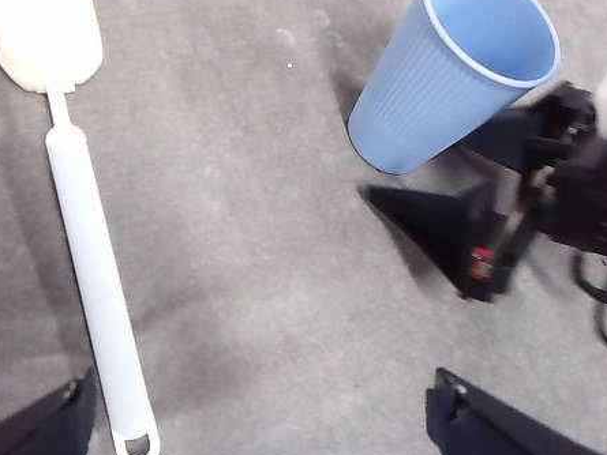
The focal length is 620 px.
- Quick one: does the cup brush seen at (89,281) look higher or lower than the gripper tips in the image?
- Higher.
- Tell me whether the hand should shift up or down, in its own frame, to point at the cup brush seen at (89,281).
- Down.
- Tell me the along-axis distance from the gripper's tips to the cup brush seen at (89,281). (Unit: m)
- 0.152 m.
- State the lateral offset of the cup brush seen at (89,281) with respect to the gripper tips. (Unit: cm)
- Left 8.1 cm.
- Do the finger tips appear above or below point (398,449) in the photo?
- Above.
